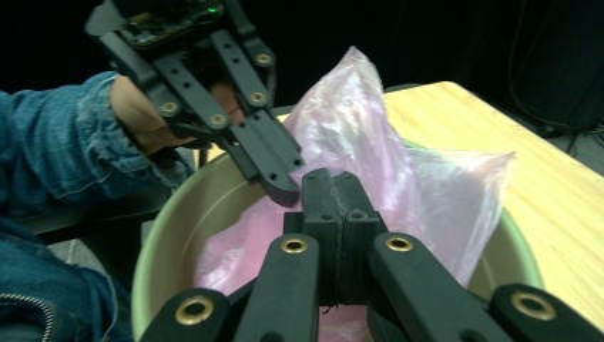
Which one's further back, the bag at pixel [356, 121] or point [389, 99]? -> point [389, 99]
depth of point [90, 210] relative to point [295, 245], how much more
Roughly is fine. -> approximately 36 centimeters
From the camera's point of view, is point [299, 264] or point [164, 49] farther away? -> point [164, 49]
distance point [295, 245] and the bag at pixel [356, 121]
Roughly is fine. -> approximately 10 centimeters
